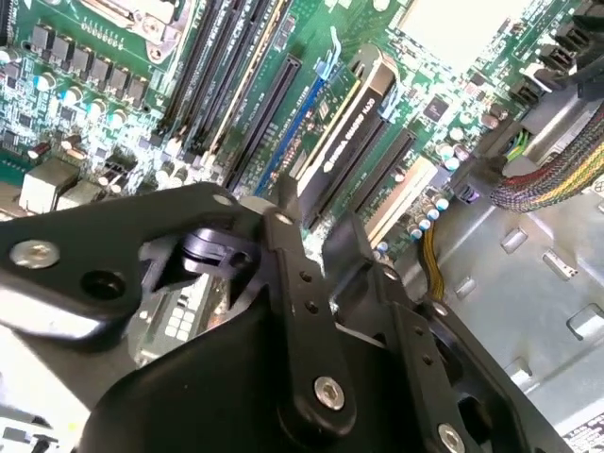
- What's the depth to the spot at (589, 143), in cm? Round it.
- Roughly 15cm from the viewpoint.
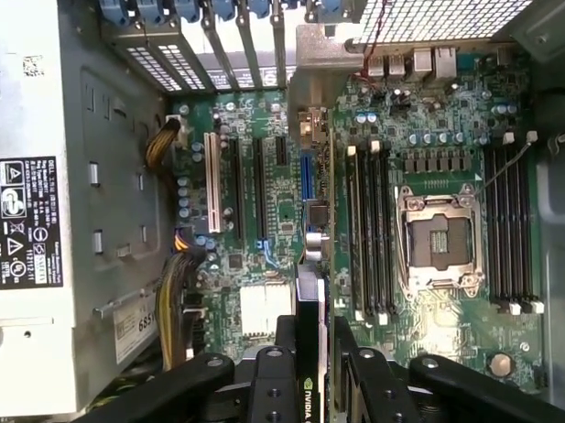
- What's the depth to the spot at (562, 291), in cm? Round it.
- Roughly 29cm from the viewpoint.
